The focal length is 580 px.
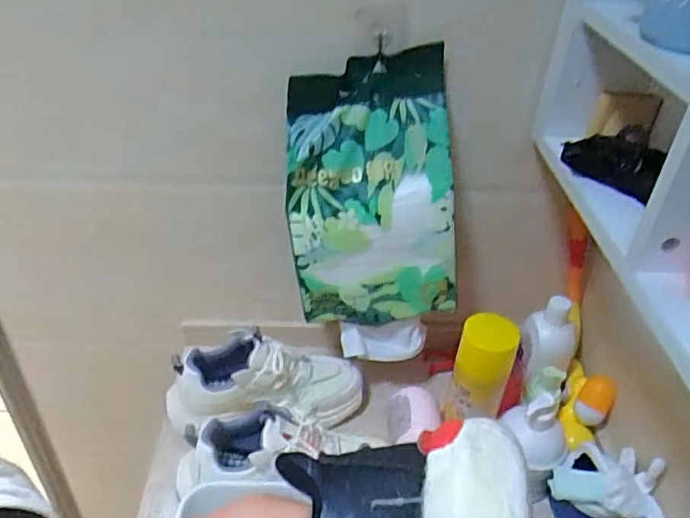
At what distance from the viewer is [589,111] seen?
2.041ft

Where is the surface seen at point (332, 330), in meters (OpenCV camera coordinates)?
(-0.019, 0.110, 0.895)

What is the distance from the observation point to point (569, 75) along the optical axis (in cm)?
63.4

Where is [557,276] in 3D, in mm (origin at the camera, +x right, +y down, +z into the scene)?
(292, 24, 804)

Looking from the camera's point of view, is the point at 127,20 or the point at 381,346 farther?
the point at 381,346

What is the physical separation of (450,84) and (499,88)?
5.8 centimetres

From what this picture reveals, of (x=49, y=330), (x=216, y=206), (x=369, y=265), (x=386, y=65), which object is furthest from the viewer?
(x=49, y=330)

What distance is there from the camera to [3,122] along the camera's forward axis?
2.448 ft

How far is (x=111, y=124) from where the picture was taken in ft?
2.555

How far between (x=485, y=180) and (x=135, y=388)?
2.226 ft

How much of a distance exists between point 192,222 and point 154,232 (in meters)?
0.056

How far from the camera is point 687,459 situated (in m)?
0.671

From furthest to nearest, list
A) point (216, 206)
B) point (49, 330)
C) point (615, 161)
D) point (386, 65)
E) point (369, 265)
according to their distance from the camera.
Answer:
point (49, 330)
point (216, 206)
point (369, 265)
point (386, 65)
point (615, 161)

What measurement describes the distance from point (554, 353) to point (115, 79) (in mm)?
648

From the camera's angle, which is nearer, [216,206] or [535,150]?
[535,150]

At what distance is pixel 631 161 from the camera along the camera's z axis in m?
0.565

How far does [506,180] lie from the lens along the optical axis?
0.735 metres

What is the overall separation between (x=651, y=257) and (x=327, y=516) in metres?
0.387

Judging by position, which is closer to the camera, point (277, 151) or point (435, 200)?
point (435, 200)

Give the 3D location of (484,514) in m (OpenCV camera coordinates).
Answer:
(0.043, 0.078, 0.178)

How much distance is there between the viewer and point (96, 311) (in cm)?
88.0

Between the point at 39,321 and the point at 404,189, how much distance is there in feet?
2.008

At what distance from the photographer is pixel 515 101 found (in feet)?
2.280
